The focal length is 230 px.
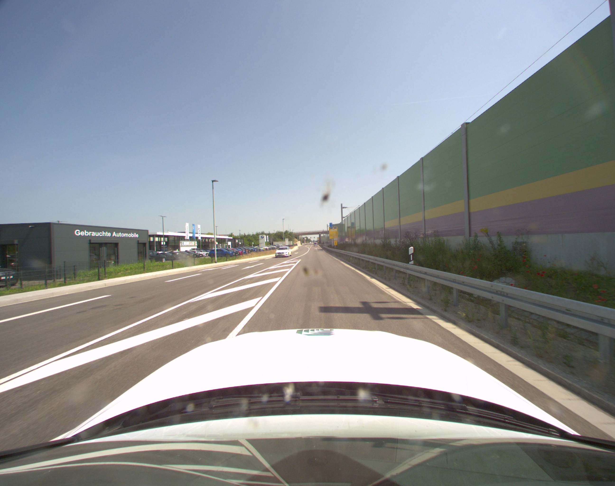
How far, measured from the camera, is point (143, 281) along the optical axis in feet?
40.5

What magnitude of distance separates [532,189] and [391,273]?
19.0 feet

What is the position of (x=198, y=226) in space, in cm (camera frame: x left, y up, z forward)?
(2892, 387, 5862)

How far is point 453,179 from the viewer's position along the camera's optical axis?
10397 mm

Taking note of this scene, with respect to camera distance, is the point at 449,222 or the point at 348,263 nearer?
the point at 449,222

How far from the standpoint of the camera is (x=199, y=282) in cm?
1007

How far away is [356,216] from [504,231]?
26.1m

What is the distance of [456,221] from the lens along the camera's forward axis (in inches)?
403

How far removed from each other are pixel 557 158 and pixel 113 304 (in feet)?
41.9

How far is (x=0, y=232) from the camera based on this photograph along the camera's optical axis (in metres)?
16.7

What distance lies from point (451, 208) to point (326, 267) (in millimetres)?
7772

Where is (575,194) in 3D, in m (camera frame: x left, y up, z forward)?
(-6.41, 1.14, 5.60)

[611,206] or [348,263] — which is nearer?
[611,206]

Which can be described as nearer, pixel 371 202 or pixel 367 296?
pixel 367 296

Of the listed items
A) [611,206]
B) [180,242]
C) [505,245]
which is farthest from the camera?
[180,242]

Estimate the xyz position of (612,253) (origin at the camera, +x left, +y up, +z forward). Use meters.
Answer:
(-6.42, -0.25, 4.91)

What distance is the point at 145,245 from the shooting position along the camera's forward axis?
25903 millimetres

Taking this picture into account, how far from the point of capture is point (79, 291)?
997cm

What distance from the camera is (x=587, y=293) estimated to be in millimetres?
4257

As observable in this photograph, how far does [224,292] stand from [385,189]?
54.6 feet

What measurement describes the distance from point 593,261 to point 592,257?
0.09 meters

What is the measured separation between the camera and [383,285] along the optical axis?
8.38 metres

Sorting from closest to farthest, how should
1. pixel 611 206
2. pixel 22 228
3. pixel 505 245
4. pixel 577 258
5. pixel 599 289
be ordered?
pixel 599 289
pixel 611 206
pixel 577 258
pixel 505 245
pixel 22 228
